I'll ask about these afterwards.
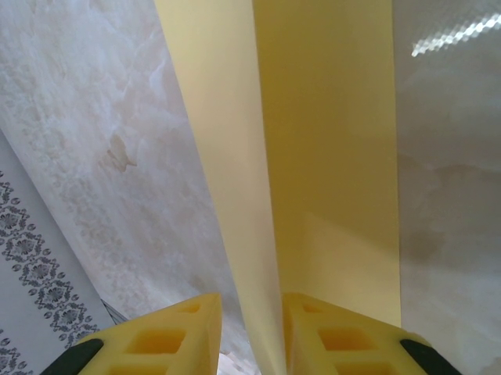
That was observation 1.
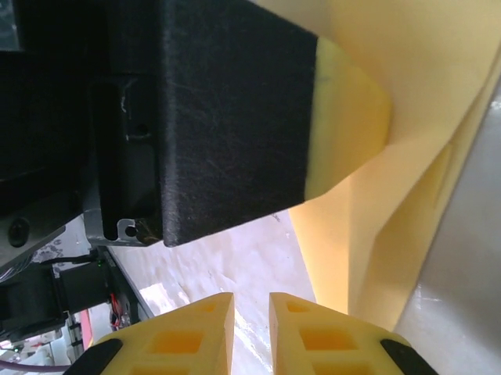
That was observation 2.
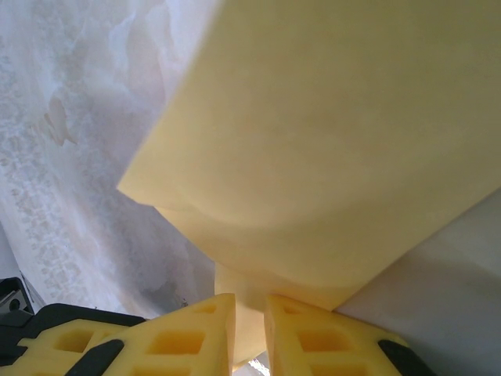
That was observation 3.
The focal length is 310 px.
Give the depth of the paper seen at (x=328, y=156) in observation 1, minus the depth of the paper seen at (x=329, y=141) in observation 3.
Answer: 3.2 centimetres
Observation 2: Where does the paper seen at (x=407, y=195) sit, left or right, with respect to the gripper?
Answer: right
